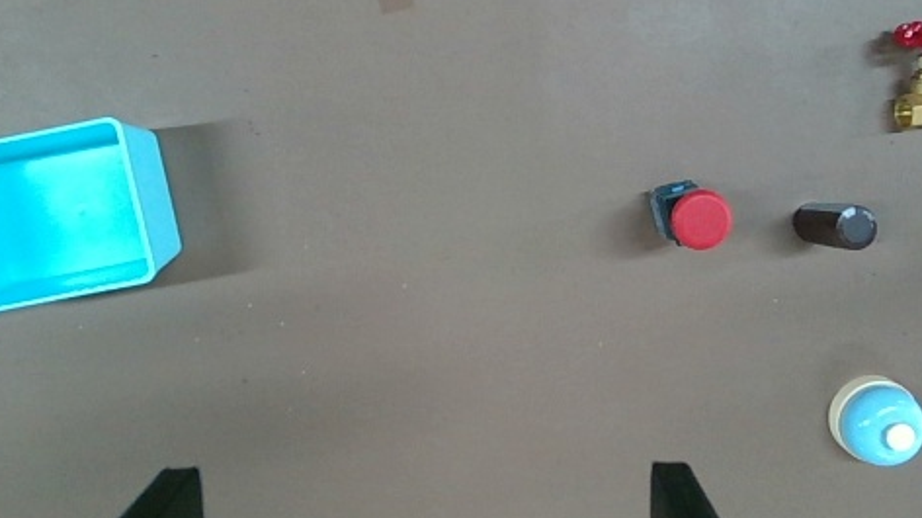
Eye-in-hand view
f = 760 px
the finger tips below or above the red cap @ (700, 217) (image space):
below
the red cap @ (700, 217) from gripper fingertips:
35.7 cm
